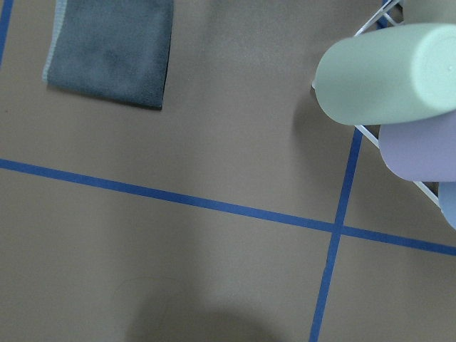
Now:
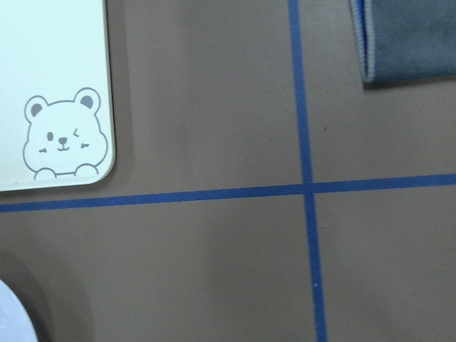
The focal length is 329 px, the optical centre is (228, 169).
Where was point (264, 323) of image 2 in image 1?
out of view
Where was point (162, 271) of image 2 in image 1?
out of view
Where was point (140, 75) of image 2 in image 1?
out of view
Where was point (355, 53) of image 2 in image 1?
[48, 53]
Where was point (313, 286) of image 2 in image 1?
out of view
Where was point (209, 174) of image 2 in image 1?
out of view
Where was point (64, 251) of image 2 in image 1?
out of view
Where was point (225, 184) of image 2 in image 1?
out of view
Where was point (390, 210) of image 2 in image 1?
[39, 194]
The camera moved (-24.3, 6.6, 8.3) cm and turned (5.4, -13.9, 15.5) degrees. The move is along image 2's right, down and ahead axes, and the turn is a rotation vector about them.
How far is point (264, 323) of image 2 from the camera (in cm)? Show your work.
Match in image 1: out of view, so can't triangulate
Estimated depth ~ 32.6 cm
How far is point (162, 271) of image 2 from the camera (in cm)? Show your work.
Match in image 1: out of view, so can't triangulate
Estimated depth ~ 35.3 cm
